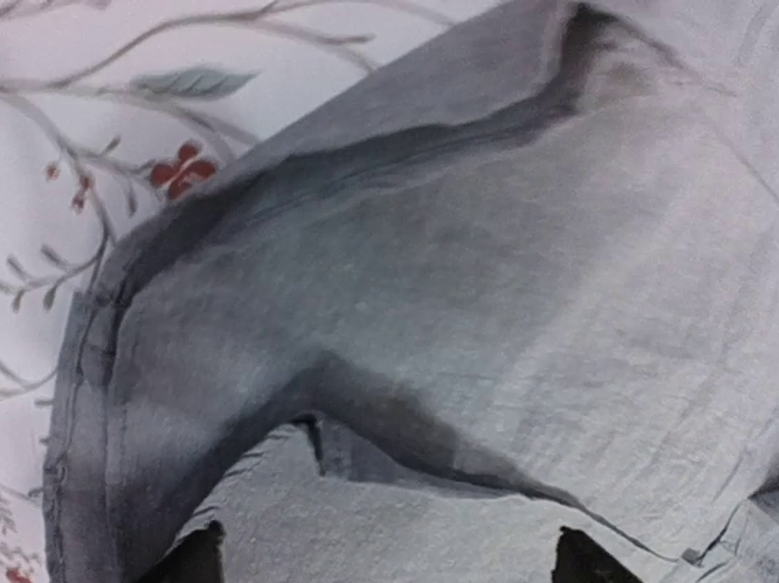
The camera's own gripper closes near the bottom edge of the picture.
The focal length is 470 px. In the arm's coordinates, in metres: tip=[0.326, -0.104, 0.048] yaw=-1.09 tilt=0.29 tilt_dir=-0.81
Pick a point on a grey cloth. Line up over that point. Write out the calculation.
Grey cloth: pixel (522, 274)
Where the gripper would land: (344, 444)
Error right in the picture ≈ 0.053 m
Error up in the picture ≈ 0.048 m
Picture right, in the arm's axes = (cos(yaw), sin(yaw)) = (cos(-1.09), sin(-1.09)) = (0.462, -0.887)
Picture up, in the arm's axes = (-sin(yaw), cos(yaw)) = (0.887, 0.462)
Move = error right × picture right + error up × picture up = 0.053 × (0.462, -0.887) + 0.048 × (0.887, 0.462) = (0.067, -0.025) m
Target = tip + move = (0.326, -0.104) + (0.067, -0.025) = (0.393, -0.129) m
Distance to move = √(0.067² + (-0.025)²) = 0.072 m
Lined up before moving (within 0.02 m)? 0.072 ≥ 0.02, so no
